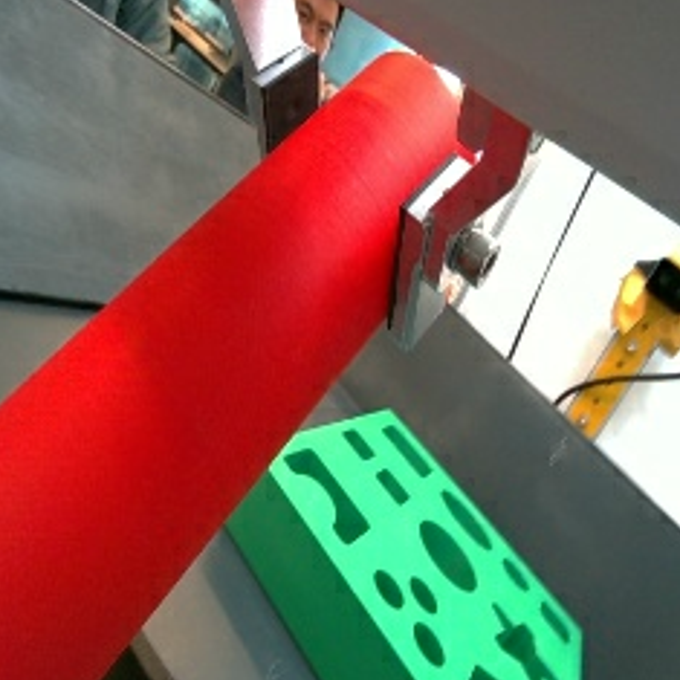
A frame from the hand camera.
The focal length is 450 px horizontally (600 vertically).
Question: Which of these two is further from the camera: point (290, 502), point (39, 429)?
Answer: point (290, 502)

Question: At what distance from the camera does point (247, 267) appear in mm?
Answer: approximately 99mm

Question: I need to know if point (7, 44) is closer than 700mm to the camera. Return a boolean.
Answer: true

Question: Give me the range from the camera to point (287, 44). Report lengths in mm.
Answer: approximately 134mm

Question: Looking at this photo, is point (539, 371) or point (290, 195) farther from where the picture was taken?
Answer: point (539, 371)

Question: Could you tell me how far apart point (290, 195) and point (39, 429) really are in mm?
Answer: approximately 64mm

